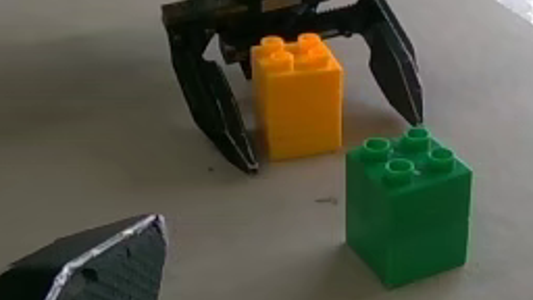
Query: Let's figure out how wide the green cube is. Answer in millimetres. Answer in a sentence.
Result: The width of the green cube is 43 millimeters.
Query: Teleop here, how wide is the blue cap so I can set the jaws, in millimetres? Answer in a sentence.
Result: No blue cap in view, so I can't say.
